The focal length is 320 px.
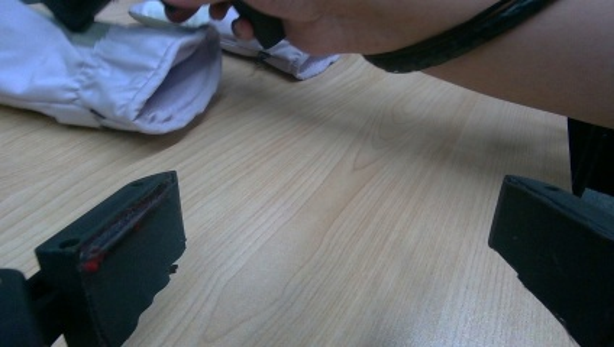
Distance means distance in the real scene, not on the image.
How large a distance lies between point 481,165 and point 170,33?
233 mm

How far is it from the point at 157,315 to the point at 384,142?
17.9cm

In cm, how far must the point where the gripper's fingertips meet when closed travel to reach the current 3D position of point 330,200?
6.7

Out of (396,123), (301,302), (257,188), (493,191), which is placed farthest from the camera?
(396,123)

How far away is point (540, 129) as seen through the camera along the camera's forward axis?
0.905 feet

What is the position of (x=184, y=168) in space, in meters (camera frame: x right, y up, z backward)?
(-0.073, 0.003, -0.187)

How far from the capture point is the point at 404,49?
0.194m

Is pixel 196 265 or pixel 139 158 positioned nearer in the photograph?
pixel 196 265

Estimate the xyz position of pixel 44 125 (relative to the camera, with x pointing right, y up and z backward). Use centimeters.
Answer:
(-17.4, 3.2, -20.6)

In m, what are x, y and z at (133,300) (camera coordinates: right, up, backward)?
(-0.037, -0.027, -0.066)

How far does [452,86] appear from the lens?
32.9cm

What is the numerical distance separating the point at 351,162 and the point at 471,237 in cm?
8.3

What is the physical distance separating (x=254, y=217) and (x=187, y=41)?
0.128 m

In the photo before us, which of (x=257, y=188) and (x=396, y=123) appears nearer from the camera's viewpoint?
(x=257, y=188)

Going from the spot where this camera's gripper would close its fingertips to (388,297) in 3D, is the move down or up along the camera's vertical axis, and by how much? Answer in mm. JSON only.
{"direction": "down", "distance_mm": 46}

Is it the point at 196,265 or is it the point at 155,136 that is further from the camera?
the point at 155,136

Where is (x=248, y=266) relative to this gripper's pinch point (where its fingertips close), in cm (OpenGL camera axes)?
(-3.6, -3.4, -2.8)

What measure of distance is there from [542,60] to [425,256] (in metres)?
0.127

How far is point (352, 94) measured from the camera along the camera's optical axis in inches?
11.35

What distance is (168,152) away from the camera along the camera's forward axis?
0.648 ft

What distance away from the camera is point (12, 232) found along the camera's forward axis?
0.467 feet

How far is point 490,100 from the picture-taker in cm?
31.3

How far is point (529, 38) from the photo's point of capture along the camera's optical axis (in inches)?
6.64

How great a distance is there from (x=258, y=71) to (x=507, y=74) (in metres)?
0.211

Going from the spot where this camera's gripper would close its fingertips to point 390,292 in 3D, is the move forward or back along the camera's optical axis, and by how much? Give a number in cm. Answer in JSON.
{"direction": "forward", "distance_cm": 2.5}

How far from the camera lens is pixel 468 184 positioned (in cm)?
20.5

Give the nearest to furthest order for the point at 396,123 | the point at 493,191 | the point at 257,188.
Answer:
the point at 257,188
the point at 493,191
the point at 396,123
